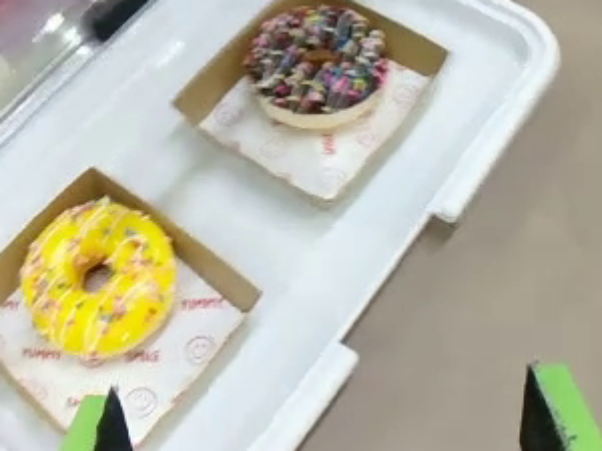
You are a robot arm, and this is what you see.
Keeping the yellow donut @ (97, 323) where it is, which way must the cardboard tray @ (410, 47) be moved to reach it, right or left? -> left
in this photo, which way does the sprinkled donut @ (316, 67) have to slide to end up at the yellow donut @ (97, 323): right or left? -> left
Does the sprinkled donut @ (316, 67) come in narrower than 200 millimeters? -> Yes
